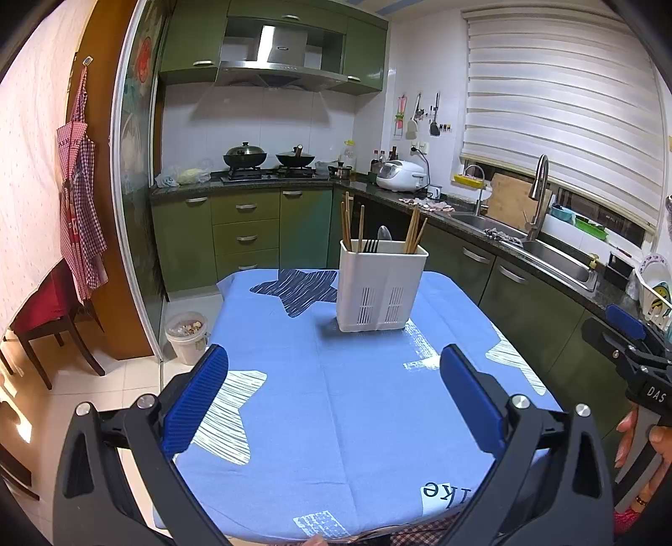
Q: Looking at this photo, what's the depth of the point at (332, 367)?
A: I'd estimate 1.3ft.
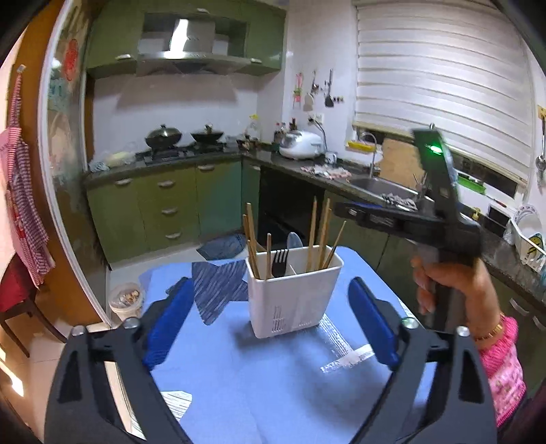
Q: Looking at this photo, what's the depth of the point at (271, 375)?
A: I'd estimate 0.9ft.
